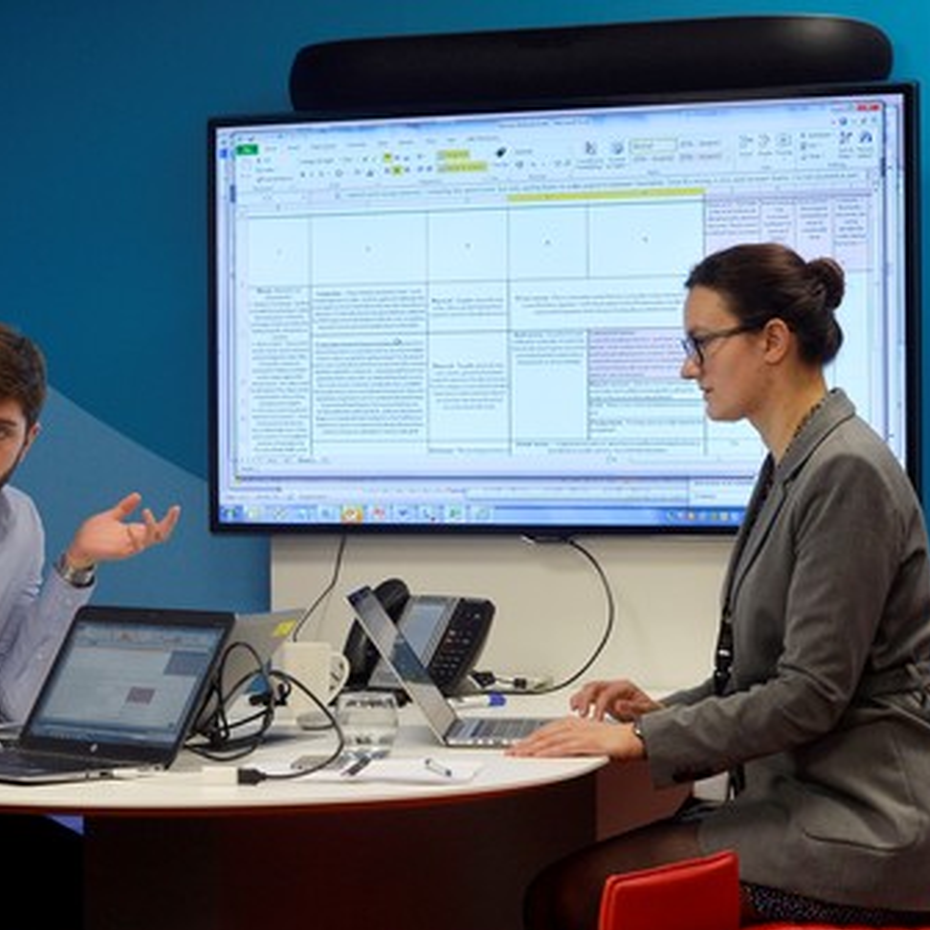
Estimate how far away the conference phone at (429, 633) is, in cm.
419.9
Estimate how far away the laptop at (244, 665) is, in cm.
344.2
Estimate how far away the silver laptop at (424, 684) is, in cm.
354.7
